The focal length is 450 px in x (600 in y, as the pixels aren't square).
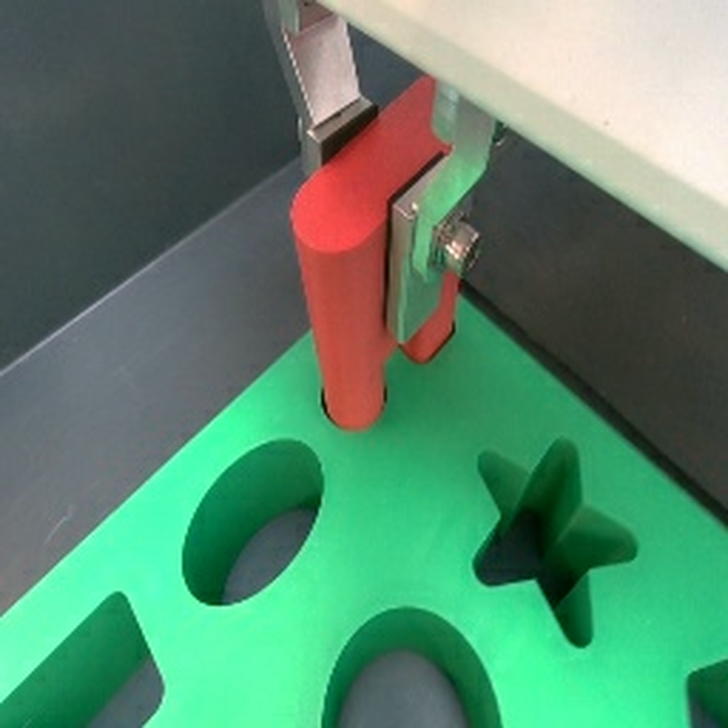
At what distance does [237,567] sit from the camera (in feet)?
0.645

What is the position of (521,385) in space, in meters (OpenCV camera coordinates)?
(0.066, 0.006, 0.177)

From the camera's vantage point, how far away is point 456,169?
0.106 m

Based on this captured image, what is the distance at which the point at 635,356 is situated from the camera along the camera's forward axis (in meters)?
0.217

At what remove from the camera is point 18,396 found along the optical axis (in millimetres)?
249

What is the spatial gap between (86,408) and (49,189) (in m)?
0.095

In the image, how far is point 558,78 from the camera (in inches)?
2.63

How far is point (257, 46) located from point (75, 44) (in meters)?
0.108

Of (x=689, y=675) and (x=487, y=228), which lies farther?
(x=487, y=228)

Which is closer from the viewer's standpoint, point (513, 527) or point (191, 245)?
point (513, 527)

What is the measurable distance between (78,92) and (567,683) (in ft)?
0.988

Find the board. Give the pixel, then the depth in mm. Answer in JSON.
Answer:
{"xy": [339, 584], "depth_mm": 146}

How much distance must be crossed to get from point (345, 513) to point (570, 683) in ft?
0.255

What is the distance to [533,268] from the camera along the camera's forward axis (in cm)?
24.5

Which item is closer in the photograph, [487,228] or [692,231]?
[692,231]

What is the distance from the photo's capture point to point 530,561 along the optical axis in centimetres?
18.9

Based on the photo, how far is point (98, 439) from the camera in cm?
23.4

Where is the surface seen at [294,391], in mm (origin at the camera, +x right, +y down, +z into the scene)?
(-25, 8, 181)
